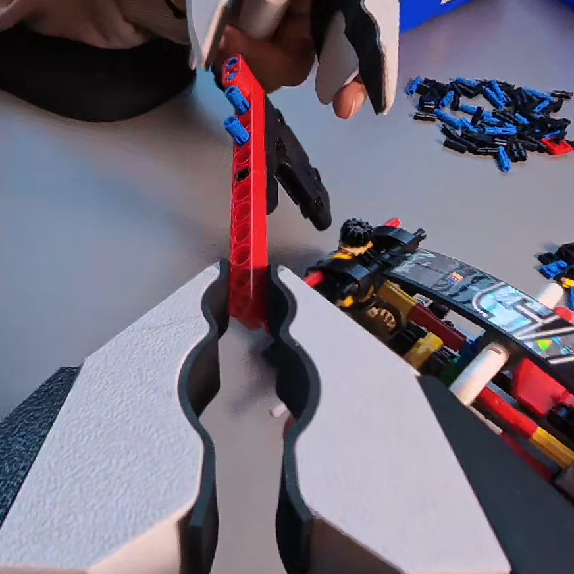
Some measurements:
What's the depth of the spot at (145,498) in this frame?
Answer:
6.9 cm.
What's the depth of the spot at (363,39) in this frame?
Answer:
24.8 cm.
What's the depth of the spot at (181,561) in this frame?
Answer:
6.8 cm.
What's the depth of the spot at (205,468) in this frame?
Answer:
7.4 cm.
What's the depth of the spot at (78,166) in this frame?
Answer:
31.7 cm.
